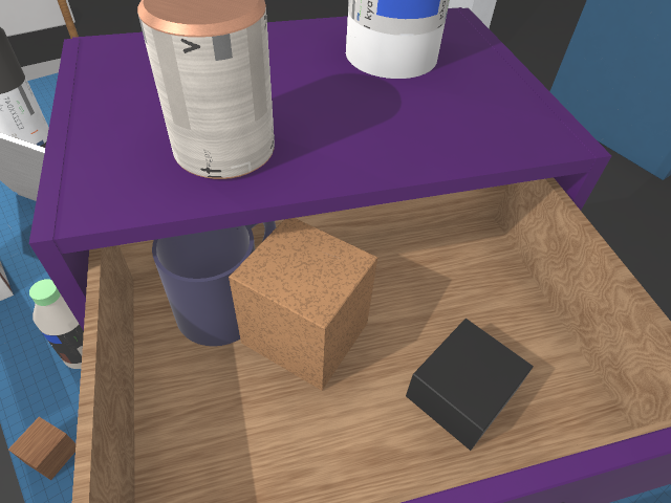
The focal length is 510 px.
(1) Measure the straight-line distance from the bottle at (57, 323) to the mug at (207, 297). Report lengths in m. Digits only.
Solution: 0.356
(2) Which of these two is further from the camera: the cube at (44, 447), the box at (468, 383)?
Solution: cube
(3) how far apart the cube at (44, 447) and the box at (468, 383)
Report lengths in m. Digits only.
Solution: 0.496
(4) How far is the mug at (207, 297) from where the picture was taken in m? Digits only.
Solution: 0.361
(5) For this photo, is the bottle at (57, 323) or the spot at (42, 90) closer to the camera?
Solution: bottle at (57, 323)
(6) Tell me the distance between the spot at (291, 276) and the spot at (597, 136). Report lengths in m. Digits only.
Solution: 2.590
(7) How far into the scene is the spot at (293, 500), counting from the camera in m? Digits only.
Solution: 0.338
